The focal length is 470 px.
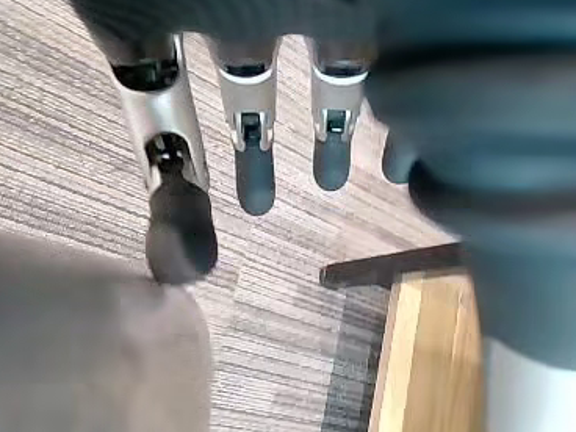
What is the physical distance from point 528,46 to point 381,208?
0.538m

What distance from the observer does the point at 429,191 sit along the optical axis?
5.6 cm

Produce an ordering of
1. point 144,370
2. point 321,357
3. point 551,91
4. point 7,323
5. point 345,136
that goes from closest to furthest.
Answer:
point 551,91 < point 7,323 < point 144,370 < point 345,136 < point 321,357

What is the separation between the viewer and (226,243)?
45.1 cm

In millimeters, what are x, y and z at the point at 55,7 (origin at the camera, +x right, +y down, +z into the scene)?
(-187, -166, 403)

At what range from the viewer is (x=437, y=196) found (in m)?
0.055

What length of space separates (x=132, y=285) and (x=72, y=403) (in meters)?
0.051

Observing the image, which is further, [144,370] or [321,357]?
[321,357]

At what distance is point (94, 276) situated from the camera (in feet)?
0.439

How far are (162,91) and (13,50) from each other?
13.10 inches

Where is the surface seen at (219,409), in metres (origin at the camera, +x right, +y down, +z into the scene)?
(-0.063, 0.177, 0.415)

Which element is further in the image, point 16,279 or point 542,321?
point 16,279

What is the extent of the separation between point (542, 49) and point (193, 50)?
0.460 m

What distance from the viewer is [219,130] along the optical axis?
1.542ft

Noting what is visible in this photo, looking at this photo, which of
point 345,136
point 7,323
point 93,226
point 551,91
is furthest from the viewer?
point 93,226

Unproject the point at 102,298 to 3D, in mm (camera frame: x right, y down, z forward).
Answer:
(-50, 22, 125)

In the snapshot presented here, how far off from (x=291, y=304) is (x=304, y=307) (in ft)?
0.053

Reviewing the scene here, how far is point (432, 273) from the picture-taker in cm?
39.8

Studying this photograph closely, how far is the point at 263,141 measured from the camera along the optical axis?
15.3 centimetres

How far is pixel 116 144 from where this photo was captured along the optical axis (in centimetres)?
40.9

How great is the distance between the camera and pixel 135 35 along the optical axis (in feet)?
0.314

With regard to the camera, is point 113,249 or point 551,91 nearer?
point 551,91

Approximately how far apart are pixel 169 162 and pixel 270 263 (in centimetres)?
35.1
